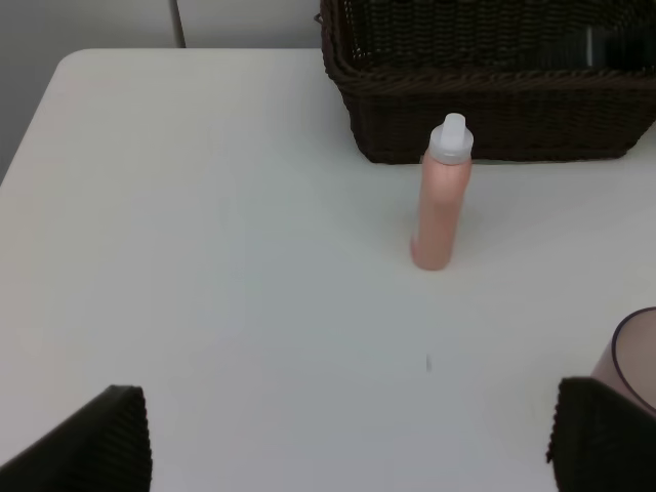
The translation of the mauve cup at (629, 343) that puts it where the pink bottle at (447, 158) is, in camera coordinates, is 0.080 meters to the left, 0.106 meters up and 0.070 meters forward.
Measured along the camera's axes, the move that sends the mauve cup at (629, 343) to where the dark brown basket at (408, 62) is comes to 0.077 meters to the left, 0.236 meters up and 0.301 meters forward.
